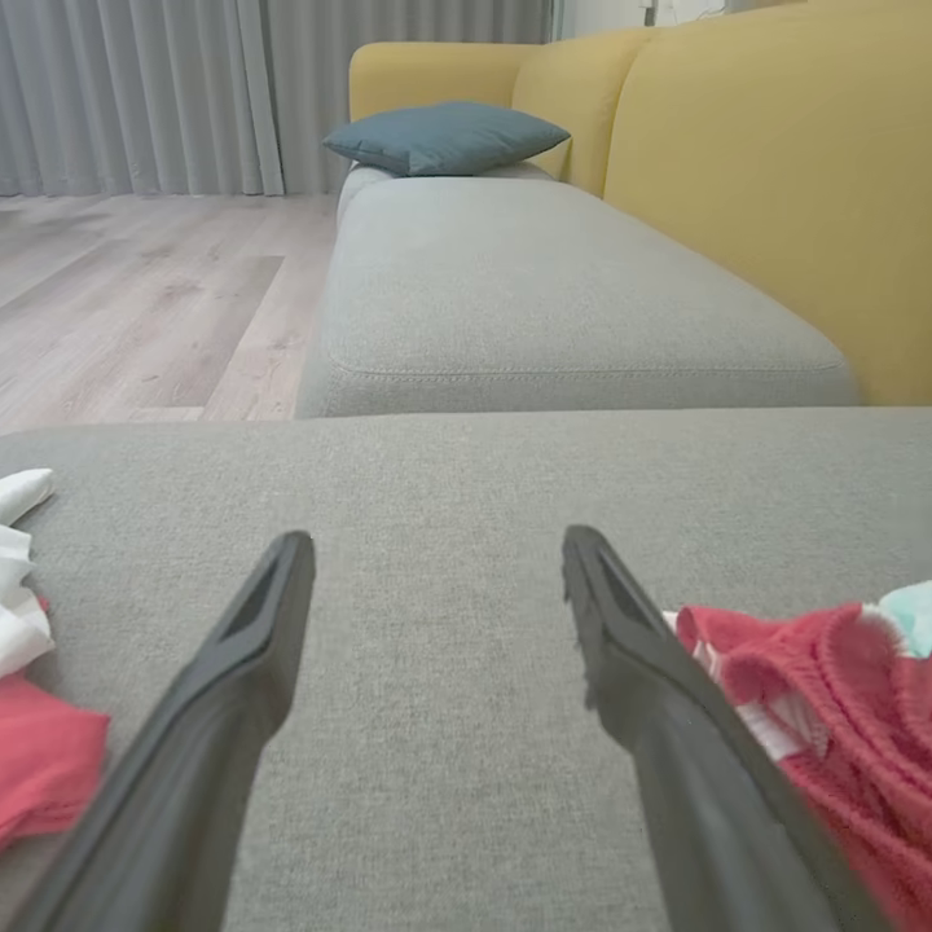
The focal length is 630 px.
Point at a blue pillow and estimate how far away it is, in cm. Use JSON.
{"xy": [461, 137], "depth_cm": 153.6}
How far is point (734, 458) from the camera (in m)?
0.36
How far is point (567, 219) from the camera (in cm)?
104.2
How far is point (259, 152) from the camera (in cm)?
334.1
